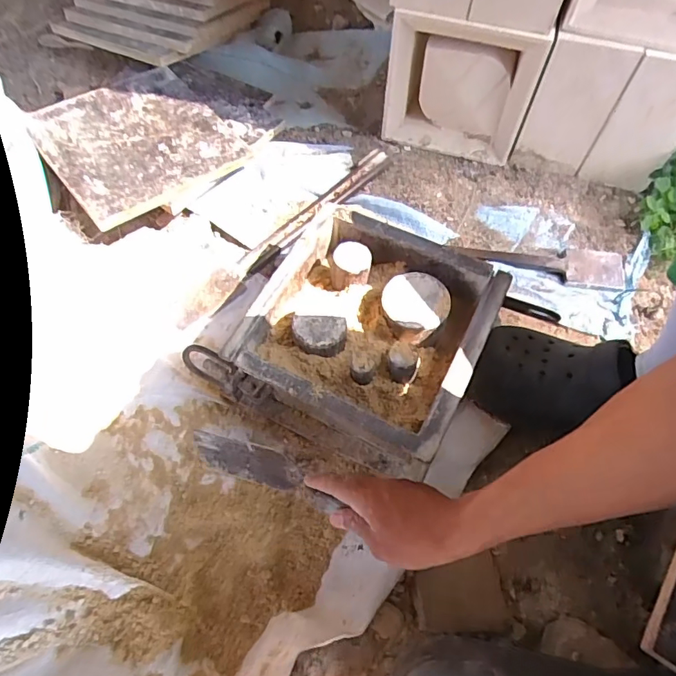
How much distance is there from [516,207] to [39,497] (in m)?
0.720

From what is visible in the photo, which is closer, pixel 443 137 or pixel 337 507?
pixel 337 507

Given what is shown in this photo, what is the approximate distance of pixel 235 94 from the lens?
0.769m

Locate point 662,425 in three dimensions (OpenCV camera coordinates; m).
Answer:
(0.195, 0.053, 0.294)

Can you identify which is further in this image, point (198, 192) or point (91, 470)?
point (198, 192)

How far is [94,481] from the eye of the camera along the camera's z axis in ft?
1.793

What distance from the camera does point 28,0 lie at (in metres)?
0.907

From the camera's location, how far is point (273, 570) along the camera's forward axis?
1.674ft

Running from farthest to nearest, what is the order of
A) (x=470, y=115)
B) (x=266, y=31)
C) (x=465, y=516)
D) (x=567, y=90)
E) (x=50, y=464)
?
(x=266, y=31)
(x=470, y=115)
(x=567, y=90)
(x=50, y=464)
(x=465, y=516)

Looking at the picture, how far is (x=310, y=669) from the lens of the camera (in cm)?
45.9

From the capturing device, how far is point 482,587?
50.0 centimetres

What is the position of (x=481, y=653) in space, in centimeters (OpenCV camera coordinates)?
(11.9, 26.0, 40.4)

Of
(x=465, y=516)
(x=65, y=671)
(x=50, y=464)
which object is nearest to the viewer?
(x=465, y=516)

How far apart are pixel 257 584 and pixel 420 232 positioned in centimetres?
50.0

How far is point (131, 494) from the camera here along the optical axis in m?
0.545

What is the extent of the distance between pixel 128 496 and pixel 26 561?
4.21 inches

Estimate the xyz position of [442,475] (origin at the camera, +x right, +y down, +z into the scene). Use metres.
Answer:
(0.119, 0.156, 0.556)

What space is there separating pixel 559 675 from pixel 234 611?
0.966ft

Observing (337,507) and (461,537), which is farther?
(337,507)

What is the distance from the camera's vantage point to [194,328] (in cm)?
64.3

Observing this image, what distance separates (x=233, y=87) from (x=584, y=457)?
73.8 centimetres

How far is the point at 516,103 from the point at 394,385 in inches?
17.83

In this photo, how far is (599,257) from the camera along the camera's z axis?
0.689 metres
